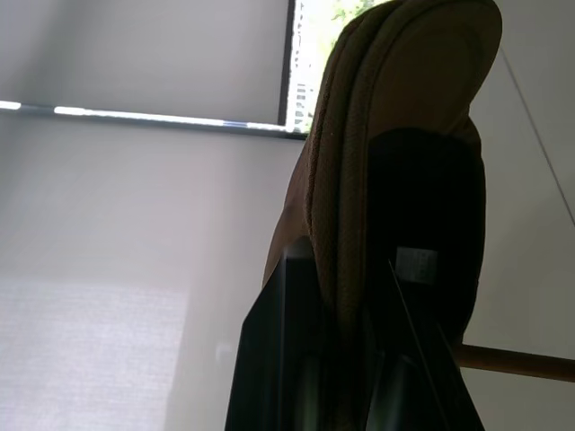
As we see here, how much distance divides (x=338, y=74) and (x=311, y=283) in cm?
4.4

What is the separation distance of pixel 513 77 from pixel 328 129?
430mm

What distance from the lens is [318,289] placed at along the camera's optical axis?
6.8 cm

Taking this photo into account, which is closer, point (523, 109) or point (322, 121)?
point (322, 121)

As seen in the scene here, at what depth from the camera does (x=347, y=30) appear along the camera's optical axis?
8.0 cm

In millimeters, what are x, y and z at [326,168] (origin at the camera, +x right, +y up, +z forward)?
(8, 10, 71)

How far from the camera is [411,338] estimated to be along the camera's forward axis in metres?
0.06

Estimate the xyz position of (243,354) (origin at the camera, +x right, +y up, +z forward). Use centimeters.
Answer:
(-0.8, -2.4, 6.1)

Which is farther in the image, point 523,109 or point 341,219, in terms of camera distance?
point 523,109

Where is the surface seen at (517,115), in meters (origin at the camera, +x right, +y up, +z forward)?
(0.254, 0.113, 0.387)

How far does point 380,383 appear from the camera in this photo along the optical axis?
0.06 m

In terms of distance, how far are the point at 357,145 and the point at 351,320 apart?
3.5 centimetres

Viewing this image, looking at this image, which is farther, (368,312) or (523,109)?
(523,109)

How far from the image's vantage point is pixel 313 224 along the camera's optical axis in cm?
7.1

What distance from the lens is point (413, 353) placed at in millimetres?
61

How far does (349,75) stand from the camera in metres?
0.07

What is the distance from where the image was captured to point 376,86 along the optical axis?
0.266ft

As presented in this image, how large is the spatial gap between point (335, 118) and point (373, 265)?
32mm

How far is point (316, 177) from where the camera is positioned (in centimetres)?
7.2

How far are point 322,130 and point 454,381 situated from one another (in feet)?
0.17
